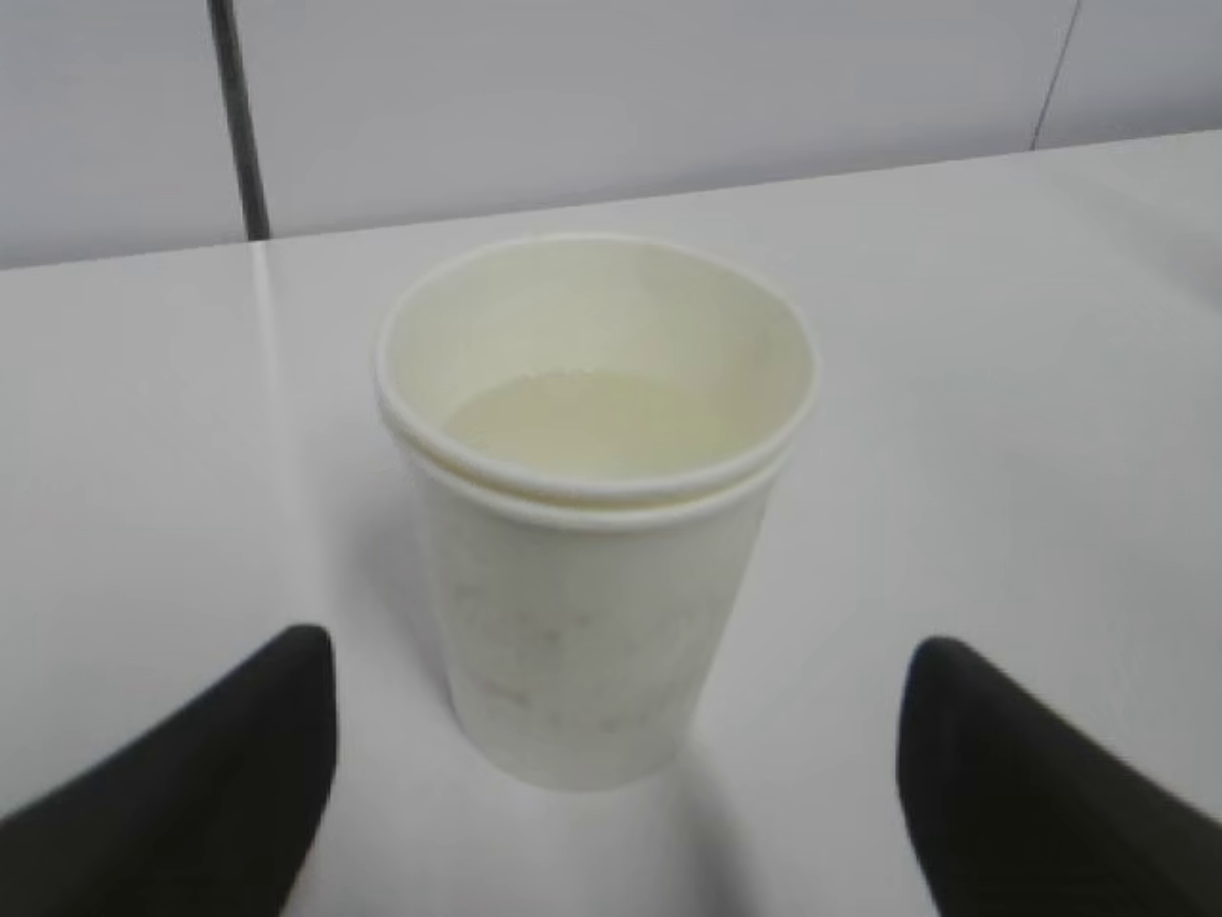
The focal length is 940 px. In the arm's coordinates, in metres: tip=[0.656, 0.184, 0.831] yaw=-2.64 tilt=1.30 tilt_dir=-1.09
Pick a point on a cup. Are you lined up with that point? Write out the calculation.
Cup: at (596, 554)
Where the gripper would land if lowered straight down: (587, 907)
Offset right in the picture ≈ -0.005 m
Offset up in the picture ≈ 0.013 m
Picture right, in the arm's axes = (cos(yaw), sin(yaw)) = (cos(-2.64), sin(-2.64)) = (-0.877, -0.481)
Picture up, in the arm's axes = (-sin(yaw), cos(yaw)) = (0.481, -0.877)
Move = offset right × picture right + offset up × picture up = -0.005 × (-0.877, -0.481) + 0.013 × (0.481, -0.877) = (0.011, -0.009) m
Goal = tip + move = (0.656, 0.184) + (0.011, -0.009) = (0.667, 0.175) m
Length of the move = √(0.011² + (-0.009)²) = 0.014 m
Lined up (within 0.02 m)? 0.014 < 0.02, so yes
